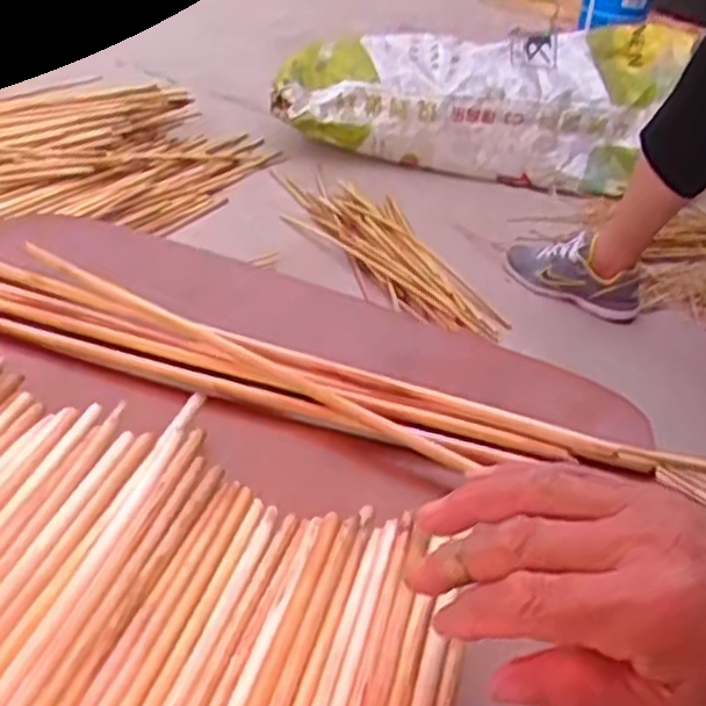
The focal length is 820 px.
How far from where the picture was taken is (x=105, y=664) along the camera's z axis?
356 mm

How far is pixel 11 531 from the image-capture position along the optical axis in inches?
15.84

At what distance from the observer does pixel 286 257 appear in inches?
59.24

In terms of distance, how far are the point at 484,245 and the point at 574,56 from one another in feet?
1.673

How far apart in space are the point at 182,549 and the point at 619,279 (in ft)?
3.811

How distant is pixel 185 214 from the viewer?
5.085 ft

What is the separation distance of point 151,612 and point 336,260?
117.3 cm

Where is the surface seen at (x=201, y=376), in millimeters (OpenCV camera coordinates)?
(-102, 16, 549)

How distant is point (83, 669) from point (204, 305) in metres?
0.344

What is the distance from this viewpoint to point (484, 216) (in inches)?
64.40

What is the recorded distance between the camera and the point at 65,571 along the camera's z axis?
0.390 m

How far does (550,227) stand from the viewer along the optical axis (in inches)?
61.23

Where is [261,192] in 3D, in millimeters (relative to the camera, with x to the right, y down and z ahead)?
(-190, -335, 1708)

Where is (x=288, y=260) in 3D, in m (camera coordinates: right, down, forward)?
(-0.119, -0.171, 1.515)

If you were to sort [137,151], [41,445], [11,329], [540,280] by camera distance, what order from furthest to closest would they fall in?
[137,151] → [540,280] → [11,329] → [41,445]

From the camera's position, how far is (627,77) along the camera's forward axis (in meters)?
1.810

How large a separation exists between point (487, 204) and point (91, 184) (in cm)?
76.2

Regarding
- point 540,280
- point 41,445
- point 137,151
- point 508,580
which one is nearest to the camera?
point 508,580

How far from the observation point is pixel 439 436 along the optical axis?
0.509m

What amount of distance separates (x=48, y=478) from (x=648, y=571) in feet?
0.997

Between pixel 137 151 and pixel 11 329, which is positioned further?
pixel 137 151

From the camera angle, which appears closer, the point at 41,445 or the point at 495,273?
the point at 41,445

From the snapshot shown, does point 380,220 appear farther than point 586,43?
No
